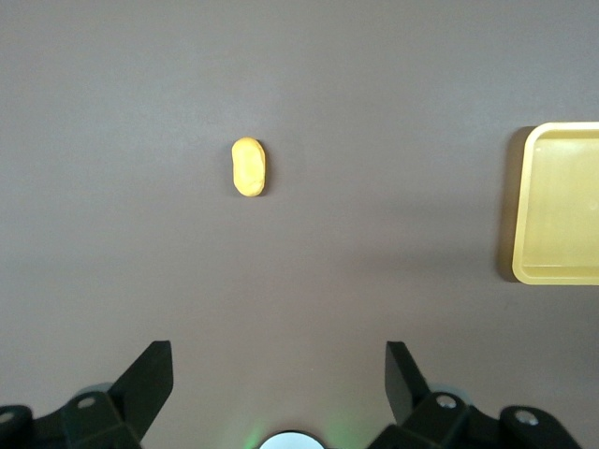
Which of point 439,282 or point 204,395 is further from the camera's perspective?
point 204,395

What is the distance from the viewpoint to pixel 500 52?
1.838ft

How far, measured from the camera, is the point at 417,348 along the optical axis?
0.646 metres

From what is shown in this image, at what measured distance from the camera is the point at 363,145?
0.594m

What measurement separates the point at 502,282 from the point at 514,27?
0.409 meters

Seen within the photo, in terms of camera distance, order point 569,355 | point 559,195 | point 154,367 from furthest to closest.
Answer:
point 569,355, point 559,195, point 154,367

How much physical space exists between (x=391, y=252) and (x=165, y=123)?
1.439ft

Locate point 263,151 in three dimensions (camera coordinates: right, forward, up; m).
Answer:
(-0.065, 0.605, 0.129)

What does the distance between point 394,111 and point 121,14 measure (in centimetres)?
46.4

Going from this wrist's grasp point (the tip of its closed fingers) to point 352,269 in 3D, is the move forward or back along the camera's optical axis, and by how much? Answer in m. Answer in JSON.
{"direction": "forward", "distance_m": 0.465}

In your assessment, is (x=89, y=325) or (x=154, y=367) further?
(x=89, y=325)

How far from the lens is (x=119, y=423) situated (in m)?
0.092

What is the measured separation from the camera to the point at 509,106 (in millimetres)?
572

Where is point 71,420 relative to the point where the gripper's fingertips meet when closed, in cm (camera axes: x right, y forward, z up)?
(-5.2, -6.7, 1.0)

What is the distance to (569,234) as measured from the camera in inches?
23.70

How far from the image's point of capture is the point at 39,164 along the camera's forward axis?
2.051ft

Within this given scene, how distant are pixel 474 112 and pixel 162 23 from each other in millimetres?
518

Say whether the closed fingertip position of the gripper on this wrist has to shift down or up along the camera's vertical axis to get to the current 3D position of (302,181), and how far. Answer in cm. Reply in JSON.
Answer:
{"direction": "up", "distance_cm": 14.2}

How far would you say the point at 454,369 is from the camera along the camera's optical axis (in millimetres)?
648

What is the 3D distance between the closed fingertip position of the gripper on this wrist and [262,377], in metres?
0.554

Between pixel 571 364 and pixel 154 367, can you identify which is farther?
pixel 571 364

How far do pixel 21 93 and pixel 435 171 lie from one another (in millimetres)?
705

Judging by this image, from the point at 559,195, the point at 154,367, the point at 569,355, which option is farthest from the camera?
the point at 569,355

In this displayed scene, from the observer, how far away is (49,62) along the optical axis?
1.948 feet

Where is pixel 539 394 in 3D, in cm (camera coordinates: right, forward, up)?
(42.6, 64.5, -29.8)

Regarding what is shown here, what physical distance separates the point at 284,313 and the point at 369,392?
8.47 inches

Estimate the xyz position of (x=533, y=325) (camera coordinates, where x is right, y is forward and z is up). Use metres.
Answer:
(0.404, 0.628, -0.170)
